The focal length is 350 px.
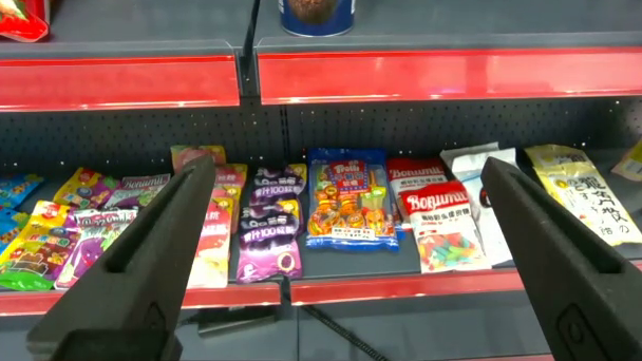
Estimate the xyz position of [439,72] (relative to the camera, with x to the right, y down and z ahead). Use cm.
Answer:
(9.7, -8.8, 28.0)

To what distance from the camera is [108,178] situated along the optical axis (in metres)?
0.714

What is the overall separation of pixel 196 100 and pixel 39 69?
0.125 metres

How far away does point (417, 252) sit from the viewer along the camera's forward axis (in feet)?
1.977

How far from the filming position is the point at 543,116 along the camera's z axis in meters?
0.730

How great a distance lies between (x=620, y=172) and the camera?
72.3 centimetres

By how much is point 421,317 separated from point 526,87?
0.770 meters

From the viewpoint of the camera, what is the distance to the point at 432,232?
0.605 metres

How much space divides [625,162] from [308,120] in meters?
0.668

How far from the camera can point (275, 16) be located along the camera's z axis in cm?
31.2

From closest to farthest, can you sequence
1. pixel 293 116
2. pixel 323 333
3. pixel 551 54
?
pixel 551 54 → pixel 293 116 → pixel 323 333

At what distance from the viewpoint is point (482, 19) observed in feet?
1.007

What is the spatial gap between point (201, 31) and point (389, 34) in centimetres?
15.9

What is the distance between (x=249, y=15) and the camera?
0.314 meters

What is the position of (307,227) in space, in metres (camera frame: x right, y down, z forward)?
(-0.022, 0.083, 0.607)

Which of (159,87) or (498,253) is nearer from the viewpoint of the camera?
(159,87)

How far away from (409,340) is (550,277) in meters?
0.884

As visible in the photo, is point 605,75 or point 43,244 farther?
point 43,244

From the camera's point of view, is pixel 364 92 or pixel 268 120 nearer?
pixel 364 92

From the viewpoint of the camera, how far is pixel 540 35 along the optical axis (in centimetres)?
27.9

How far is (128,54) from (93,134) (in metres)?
0.528

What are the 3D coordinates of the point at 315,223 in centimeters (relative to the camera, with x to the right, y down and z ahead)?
(-0.9, 7.6, 60.7)

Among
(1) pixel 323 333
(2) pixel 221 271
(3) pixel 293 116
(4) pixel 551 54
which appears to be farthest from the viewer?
(1) pixel 323 333
